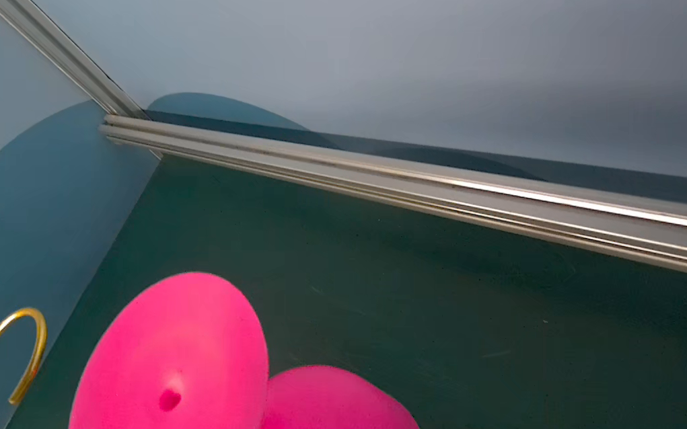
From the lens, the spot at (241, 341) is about 129 mm away.
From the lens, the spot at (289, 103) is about 484 mm away.
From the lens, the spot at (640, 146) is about 350 mm away.
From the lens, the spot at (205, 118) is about 607 mm away.
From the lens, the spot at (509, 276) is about 424 mm away.
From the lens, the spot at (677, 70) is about 290 mm away.
